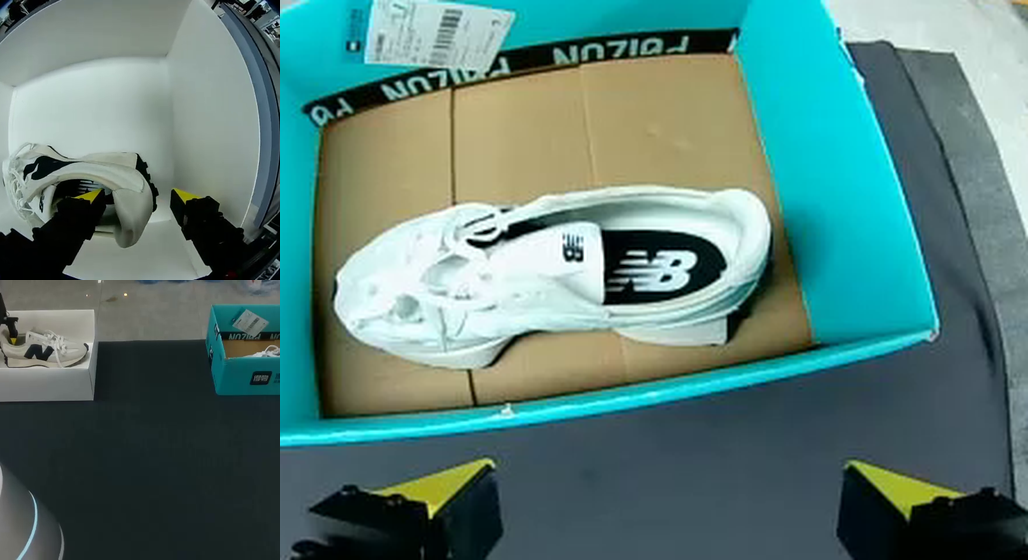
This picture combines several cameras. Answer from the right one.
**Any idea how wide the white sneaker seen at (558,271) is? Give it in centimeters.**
8

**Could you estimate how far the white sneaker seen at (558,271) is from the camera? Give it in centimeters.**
25

